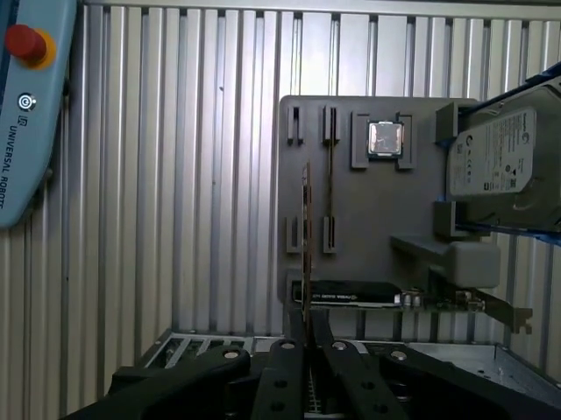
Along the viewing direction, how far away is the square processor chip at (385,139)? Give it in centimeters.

Around 34.0 centimeters.

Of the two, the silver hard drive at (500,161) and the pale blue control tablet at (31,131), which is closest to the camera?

I'd say the silver hard drive.

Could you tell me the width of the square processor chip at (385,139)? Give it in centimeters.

3.4 centimeters wide.

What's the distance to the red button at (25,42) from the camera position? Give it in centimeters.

The camera is 29.5 centimeters from the red button at (25,42).

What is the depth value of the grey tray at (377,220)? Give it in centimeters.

Roughly 35.4 centimeters.

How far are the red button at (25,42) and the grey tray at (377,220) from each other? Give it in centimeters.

roughly 35.8 centimeters

